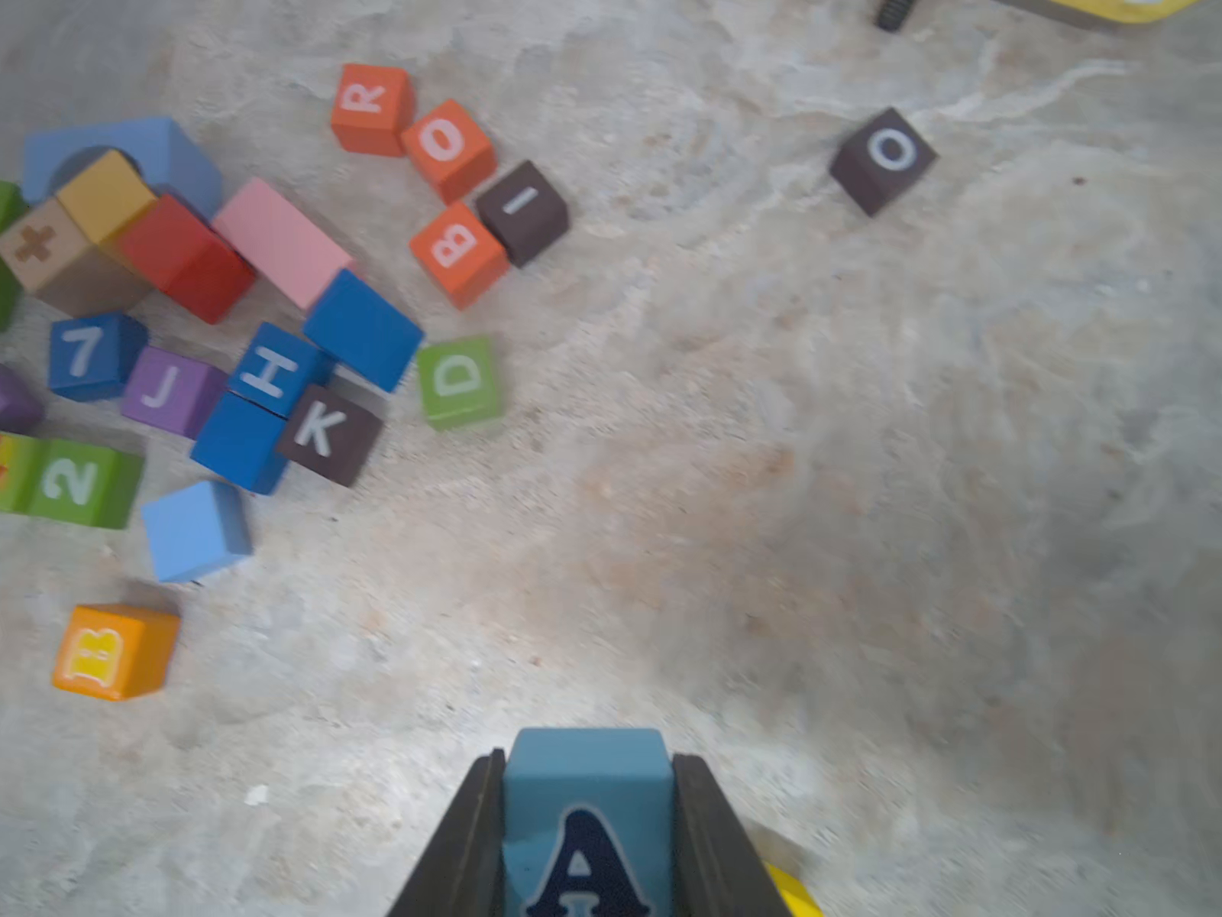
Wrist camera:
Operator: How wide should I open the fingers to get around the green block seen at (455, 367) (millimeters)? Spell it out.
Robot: Thirty-one millimetres.
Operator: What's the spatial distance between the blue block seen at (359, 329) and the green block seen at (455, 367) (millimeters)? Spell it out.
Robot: Forty-one millimetres.
